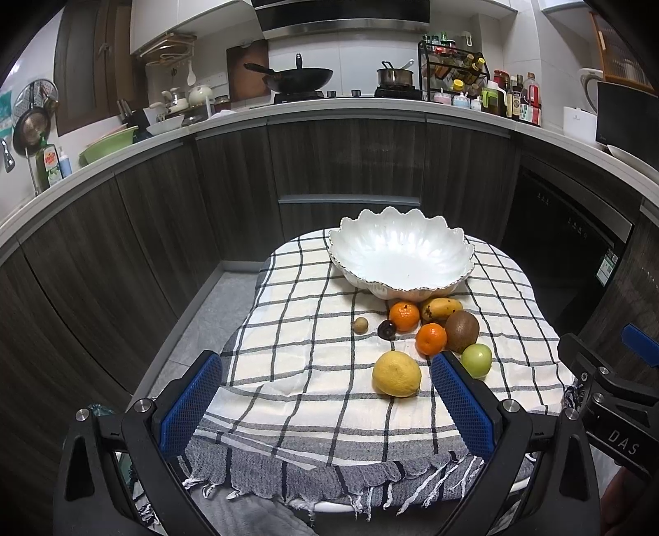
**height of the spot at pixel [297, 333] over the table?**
0.0 cm

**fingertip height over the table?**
19.7 cm

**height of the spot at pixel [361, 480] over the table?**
1.6 cm

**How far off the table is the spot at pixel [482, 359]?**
3.8 cm

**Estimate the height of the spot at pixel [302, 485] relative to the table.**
1.6 cm

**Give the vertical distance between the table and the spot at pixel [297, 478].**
1.8 cm

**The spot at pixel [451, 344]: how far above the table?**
2.2 cm

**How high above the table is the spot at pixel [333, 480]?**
1.6 cm

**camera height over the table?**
30.4 cm

